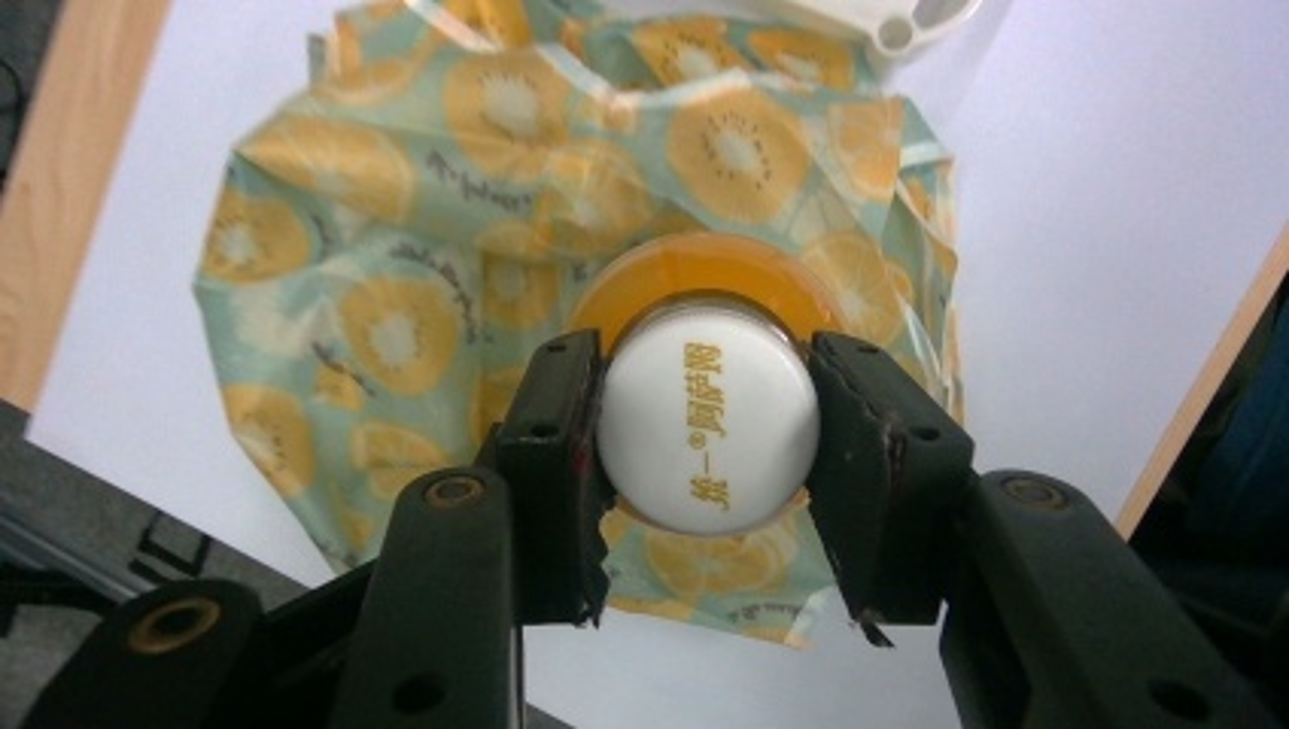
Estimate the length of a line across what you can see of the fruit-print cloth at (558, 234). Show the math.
Actual span ≈ 26.8 cm
Endpoints: (207, 324), (932, 139)
Span in pixels = sqrt((932 - 207)^2 + (324 - 139)^2) = 748 px
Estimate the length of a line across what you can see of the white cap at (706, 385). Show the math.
Actual span ≈ 3.3 cm
Endpoints: (706, 305), (706, 533)
Span in pixels = 533 - 305 = 228 px
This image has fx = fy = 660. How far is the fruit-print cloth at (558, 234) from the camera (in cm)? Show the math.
Distance = focal length * actual span / span in pixels = 660 * 26.8 / 748 = 23.6 cm
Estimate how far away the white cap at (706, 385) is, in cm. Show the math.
Distance = focal length * actual span / span in pixels = 660 * 3.3 / 228 = 9.6 cm
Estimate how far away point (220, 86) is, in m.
0.319
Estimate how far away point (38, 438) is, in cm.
34.9
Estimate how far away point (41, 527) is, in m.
1.111
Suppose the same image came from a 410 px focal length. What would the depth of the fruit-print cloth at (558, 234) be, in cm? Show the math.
Distance = focal length * actual span / span in pixels = 410 * 26.8 / 748 = 14.7 cm
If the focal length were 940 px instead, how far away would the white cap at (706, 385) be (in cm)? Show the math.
Distance = focal length * actual span / span in pixels = 940 * 3.3 / 228 = 13.6 cm
